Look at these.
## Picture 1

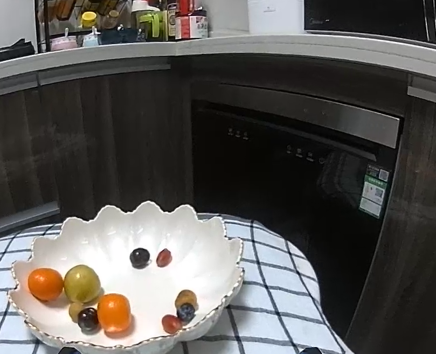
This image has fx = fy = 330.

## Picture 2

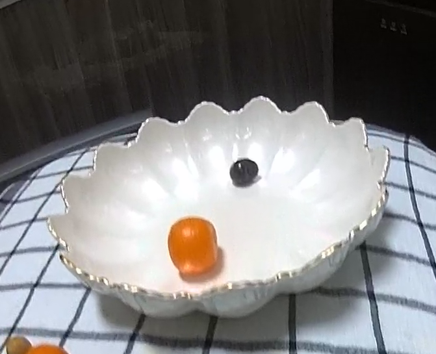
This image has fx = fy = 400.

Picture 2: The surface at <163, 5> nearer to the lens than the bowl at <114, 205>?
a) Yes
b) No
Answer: b)
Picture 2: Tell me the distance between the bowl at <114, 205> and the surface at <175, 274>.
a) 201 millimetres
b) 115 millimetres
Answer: b)
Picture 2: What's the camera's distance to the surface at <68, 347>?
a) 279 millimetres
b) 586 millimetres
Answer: a)
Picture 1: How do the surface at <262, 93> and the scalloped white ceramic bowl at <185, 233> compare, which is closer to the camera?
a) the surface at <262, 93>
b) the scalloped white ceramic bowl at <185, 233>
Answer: b)
